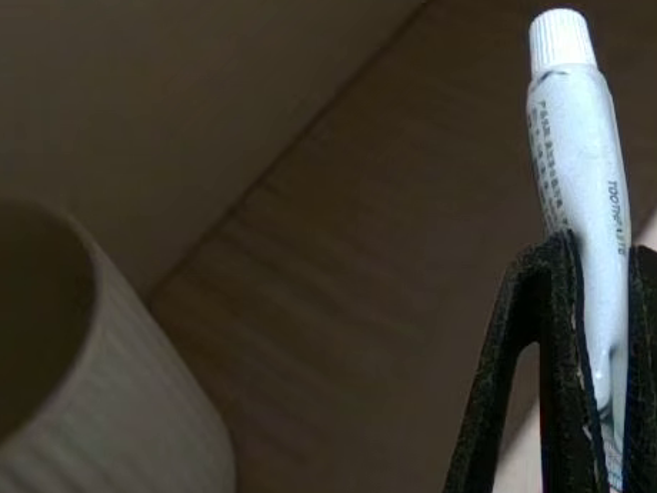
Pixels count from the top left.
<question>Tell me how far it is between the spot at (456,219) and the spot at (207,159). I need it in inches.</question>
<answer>3.7 inches</answer>
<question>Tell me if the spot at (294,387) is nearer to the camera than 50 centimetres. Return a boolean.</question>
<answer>true</answer>
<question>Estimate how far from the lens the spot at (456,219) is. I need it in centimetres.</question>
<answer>34.2 centimetres</answer>
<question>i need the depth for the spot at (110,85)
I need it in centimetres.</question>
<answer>31.3 centimetres</answer>
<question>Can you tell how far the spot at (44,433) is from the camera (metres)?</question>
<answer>0.214 metres</answer>
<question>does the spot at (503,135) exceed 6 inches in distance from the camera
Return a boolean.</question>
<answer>true</answer>
